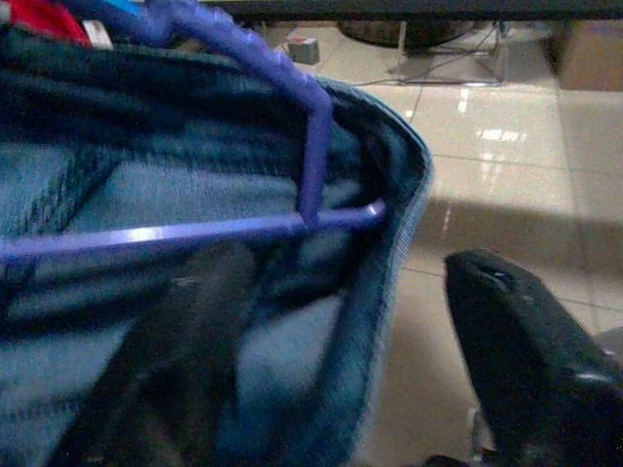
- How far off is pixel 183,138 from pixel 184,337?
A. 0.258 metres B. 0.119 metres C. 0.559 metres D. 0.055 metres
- B. 0.119 metres
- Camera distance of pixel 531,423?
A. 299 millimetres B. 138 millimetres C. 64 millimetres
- C. 64 millimetres
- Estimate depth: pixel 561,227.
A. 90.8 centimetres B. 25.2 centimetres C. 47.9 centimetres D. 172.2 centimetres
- A. 90.8 centimetres
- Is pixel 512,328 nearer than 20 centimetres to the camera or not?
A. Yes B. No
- A. Yes
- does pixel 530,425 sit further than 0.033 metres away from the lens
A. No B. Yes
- B. Yes
